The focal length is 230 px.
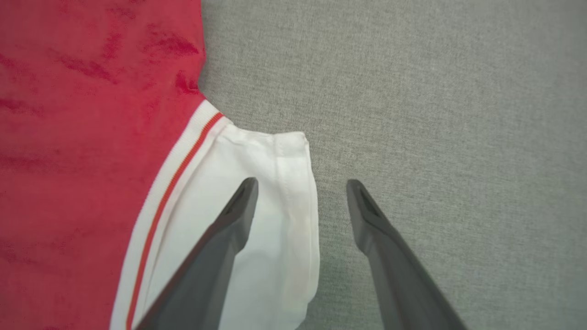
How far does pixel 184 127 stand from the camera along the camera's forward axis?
119mm

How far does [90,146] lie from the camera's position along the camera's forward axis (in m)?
0.12

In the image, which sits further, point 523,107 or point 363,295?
point 523,107

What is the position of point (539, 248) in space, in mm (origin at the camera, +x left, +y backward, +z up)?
(-162, -139, -56)

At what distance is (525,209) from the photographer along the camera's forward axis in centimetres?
14.2

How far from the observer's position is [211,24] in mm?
143

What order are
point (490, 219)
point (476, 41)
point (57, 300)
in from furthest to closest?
point (476, 41), point (490, 219), point (57, 300)

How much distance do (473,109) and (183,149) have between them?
18.6 centimetres

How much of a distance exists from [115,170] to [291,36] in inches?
5.21

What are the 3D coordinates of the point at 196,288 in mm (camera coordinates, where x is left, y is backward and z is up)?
(26, -59, -33)

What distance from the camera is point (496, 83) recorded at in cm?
15.6

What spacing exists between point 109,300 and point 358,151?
0.523 feet

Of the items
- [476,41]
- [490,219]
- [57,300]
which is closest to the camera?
[57,300]

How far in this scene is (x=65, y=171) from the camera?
118mm

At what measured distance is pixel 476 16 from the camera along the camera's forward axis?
0.547ft

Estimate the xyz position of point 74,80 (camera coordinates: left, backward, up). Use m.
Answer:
(0.128, -0.127, 0.049)

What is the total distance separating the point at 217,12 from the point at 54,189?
0.463 feet

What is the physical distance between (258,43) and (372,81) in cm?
7.7

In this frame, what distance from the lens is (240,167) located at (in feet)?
0.40

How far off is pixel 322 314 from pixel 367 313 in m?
0.03

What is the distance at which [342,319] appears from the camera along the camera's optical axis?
0.12 meters

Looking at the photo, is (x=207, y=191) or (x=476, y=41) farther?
(x=476, y=41)
